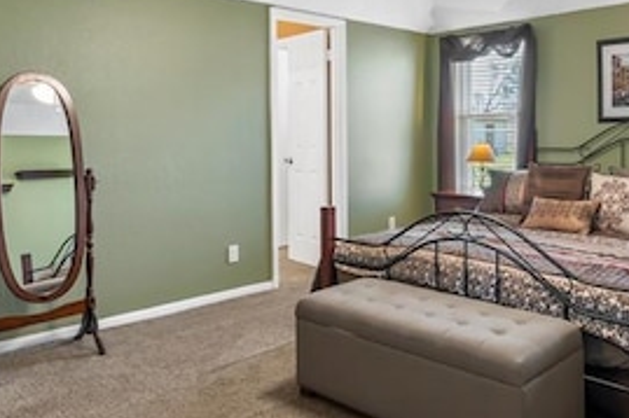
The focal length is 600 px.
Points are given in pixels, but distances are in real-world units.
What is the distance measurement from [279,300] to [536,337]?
292 centimetres

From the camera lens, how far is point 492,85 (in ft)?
18.4

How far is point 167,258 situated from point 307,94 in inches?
84.5

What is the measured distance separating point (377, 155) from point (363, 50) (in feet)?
3.35

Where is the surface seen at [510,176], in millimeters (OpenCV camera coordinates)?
(1541, -256, 4500)

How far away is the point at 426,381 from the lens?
2.45 meters

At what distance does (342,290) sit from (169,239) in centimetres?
204

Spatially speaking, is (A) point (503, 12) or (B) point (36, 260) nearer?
(B) point (36, 260)

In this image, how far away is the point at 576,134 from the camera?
15.8 ft

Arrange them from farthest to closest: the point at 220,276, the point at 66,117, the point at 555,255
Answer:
the point at 220,276, the point at 66,117, the point at 555,255

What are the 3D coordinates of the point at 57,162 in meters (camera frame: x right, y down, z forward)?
(-1.51, -0.32, 4.06)

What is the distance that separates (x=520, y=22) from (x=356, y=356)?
3.74 m

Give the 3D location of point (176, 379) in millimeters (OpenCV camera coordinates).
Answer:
(-672, 867, 3521)

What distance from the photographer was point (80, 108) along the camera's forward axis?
4.27 metres

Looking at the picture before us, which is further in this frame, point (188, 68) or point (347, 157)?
point (347, 157)

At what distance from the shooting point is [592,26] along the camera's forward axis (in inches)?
182

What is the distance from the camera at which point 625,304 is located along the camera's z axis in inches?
93.7

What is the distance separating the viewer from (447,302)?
2776 mm

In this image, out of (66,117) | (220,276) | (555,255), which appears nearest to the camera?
(555,255)

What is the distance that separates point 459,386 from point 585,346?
2.15 feet

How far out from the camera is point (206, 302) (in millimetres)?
4920

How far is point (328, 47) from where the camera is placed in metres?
5.52

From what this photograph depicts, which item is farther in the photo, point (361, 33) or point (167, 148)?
point (361, 33)
